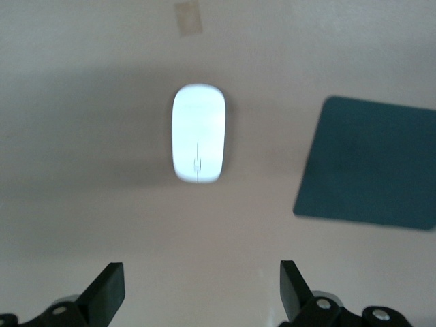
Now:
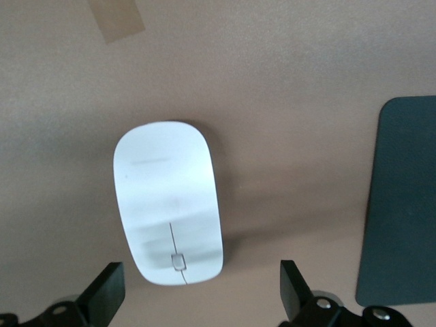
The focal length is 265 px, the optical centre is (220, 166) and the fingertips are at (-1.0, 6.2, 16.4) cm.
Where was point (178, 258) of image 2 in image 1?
[197, 162]
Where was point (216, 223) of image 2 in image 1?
[222, 147]
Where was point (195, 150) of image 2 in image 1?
[218, 106]
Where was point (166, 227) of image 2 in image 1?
[195, 143]
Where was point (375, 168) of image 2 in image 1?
[315, 136]
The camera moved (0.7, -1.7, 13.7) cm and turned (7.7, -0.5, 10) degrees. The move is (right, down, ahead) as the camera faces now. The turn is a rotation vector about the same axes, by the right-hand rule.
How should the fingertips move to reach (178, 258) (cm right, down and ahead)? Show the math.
Same point in image 1: (197, 162)
Lens distortion: small
With the camera's turn undone = (197, 162) rotated by (-7.7, 0.5, -10) degrees = (202, 201)
Shift in y = 201 - 258 = -57 px
Pixels from centre = 201 - 166 = 35 px
Depth = (focal length * move down - pixels from centre * move ahead) / shift = (265 * (-1.7) - 35 * 13.7) / (-57) = (-450.5 - 479.5) / (-57) = -930 / (-57) = 16.3 cm
Right of the camera = (x - centre x) * depth / focal length = (178 - 220) * 16.3 / 265 = -2.6 cm
Down from the camera = (y - centre y) * depth / focal length = (258 - 166) * 16.3 / 265 = 5.7 cm
Offset = (right, down, depth) - fingertips = (-2.6, 5.7, 16.3) - (-1.0, 6.2, 16.4) = (-1.6, -0.5, -0.1) cm
Between the fingers? yes
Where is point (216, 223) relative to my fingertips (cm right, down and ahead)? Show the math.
Same point in image 1: (222, 147)
Lens distortion: small
With the camera's turn undone = (222, 147) rotated by (-7.7, 0.5, -10) degrees = (224, 182)
Shift in y = 182 - 223 = -41 px
Pixels from centre = 182 - 166 = 16 px
Depth = (focal length * move down - pixels from centre * move ahead) / shift = (265 * (-1.7) - 16 * 13.7) / (-41) = (-450.5 - 219.2) / (-41) = -669.7 / (-41) = 16.3 cm
Right of the camera = (x - centre x) * depth / focal length = (216 - 220) * 16.3 / 265 = -0.2 cm
Down from the camera = (y - centre y) * depth / focal length = (223 - 166) * 16.3 / 265 = 3.5 cm
Offset = (right, down, depth) - fingertips = (-0.2, 3.5, 16.3) - (-1.0, 6.2, 16.4) = (0.8, -2.7, -0.1) cm
Between the fingers? no
